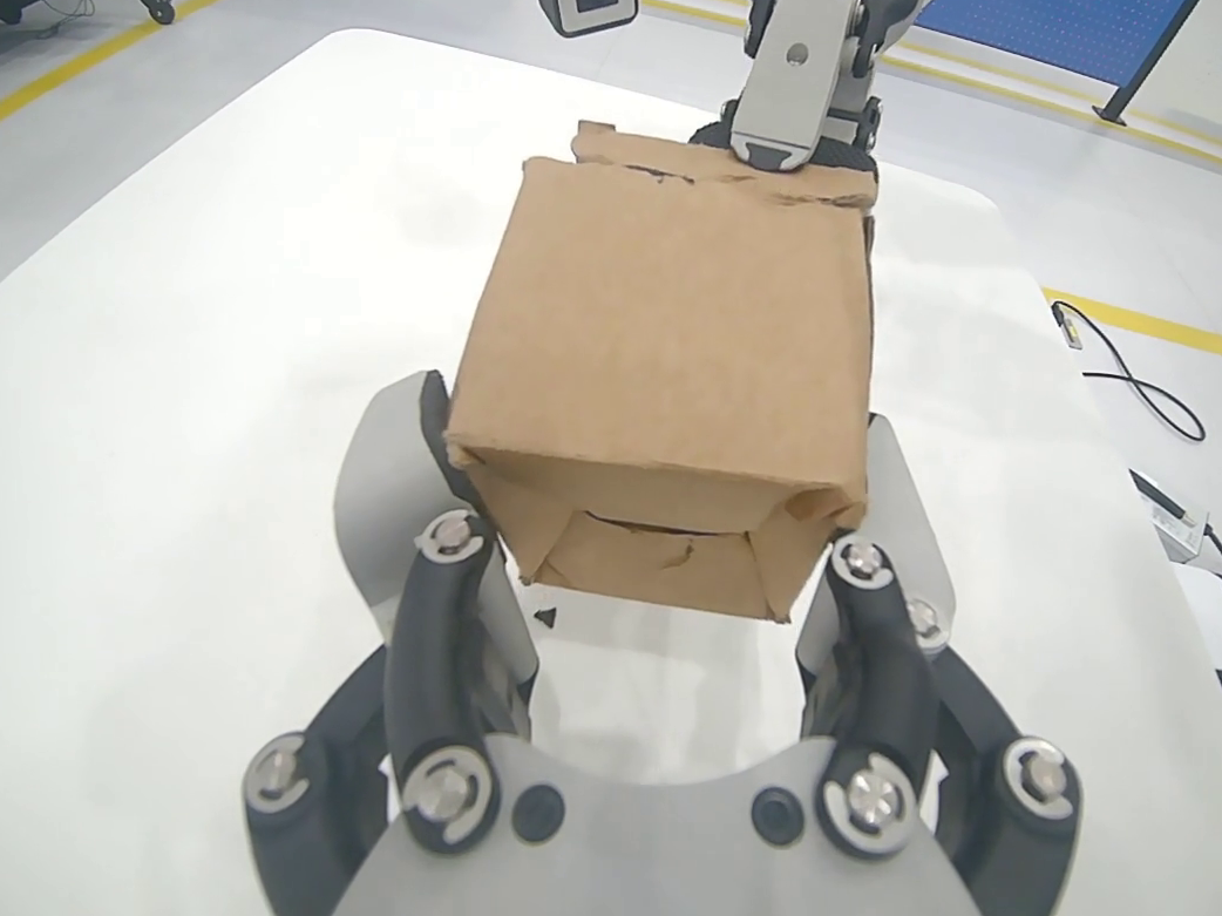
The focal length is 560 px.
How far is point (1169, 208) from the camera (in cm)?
207.2
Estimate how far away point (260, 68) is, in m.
1.59
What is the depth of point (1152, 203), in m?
2.07
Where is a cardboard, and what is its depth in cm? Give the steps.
Position in the image: (657, 428)
Edge pixels: (470, 336), (867, 407)
Size in pixels = √((867 - 470)² + (407 - 336)²) = 403 px
Real size ≈ 7.3 cm
Depth = focal length × real size / size in pixels = 560 × 7.3 / 403 = 10.1 cm
